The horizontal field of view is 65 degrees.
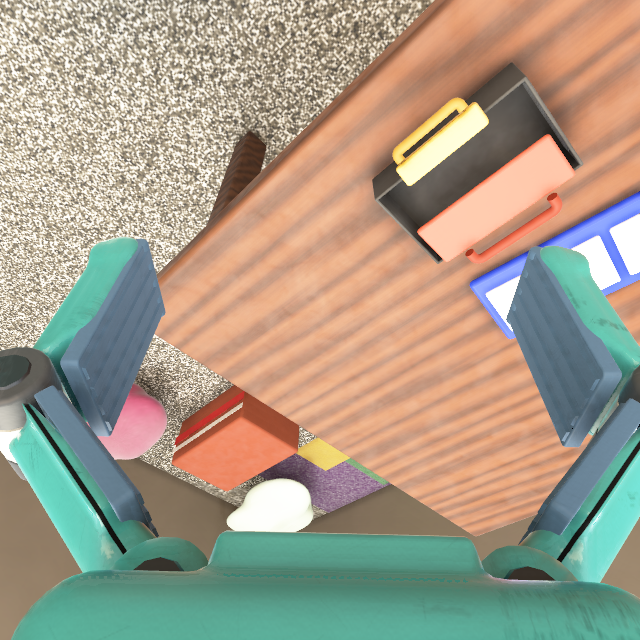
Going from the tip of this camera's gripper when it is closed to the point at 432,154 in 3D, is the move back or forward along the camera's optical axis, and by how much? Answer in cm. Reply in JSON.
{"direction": "forward", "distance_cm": 38.2}

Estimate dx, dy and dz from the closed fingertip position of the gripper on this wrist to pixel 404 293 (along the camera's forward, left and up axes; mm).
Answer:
(628, -124, 29)

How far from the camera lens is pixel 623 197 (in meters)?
0.65

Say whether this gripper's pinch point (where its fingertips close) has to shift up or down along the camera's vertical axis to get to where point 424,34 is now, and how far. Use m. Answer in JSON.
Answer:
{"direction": "up", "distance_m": 0.292}

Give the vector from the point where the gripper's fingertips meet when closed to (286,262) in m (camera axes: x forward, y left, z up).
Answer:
(0.594, 0.053, 0.072)

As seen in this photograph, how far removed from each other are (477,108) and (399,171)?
95mm

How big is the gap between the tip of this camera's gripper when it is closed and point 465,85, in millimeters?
525

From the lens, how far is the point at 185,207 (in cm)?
152.8

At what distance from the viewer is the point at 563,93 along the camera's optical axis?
57.1cm

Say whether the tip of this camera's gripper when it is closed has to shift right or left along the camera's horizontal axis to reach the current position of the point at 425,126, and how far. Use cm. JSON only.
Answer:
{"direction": "right", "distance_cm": 10.0}

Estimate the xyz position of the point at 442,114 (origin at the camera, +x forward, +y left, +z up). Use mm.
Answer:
(490, -119, 200)

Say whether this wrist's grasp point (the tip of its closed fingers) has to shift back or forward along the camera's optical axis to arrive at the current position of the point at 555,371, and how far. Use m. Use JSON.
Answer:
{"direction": "back", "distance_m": 0.023}

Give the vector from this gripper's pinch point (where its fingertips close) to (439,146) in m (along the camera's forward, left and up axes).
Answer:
(0.377, -0.117, 0.166)

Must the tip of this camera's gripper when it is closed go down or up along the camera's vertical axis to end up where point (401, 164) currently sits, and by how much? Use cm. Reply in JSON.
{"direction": "up", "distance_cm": 15.3}

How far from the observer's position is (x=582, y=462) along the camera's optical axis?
8.0 centimetres

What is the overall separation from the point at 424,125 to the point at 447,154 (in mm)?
39

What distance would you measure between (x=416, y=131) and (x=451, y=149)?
0.04m

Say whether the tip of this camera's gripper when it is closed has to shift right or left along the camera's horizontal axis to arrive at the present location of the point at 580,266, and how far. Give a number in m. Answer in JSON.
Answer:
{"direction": "right", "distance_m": 0.057}

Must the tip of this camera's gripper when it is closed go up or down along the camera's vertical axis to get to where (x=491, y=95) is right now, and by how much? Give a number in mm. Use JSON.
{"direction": "up", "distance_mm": 229}

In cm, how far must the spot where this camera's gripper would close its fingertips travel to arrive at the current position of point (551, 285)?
5.3
